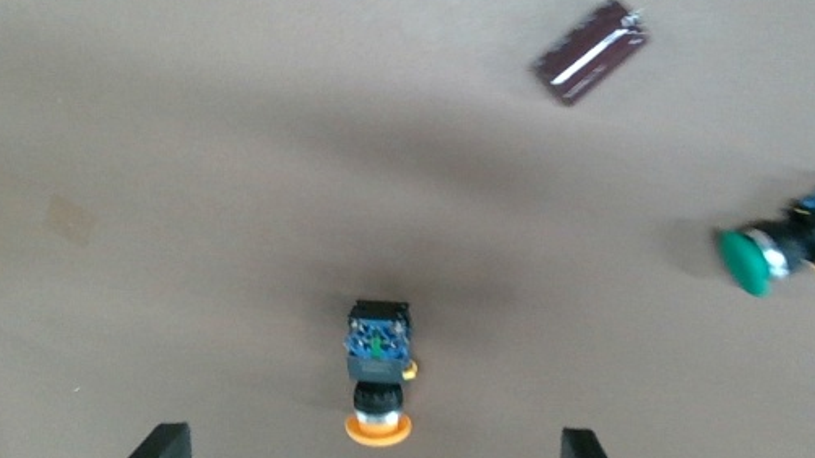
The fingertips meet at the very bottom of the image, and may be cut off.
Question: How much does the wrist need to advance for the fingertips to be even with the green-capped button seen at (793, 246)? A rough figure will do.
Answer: 0.16 m

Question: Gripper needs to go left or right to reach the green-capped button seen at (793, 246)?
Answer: right

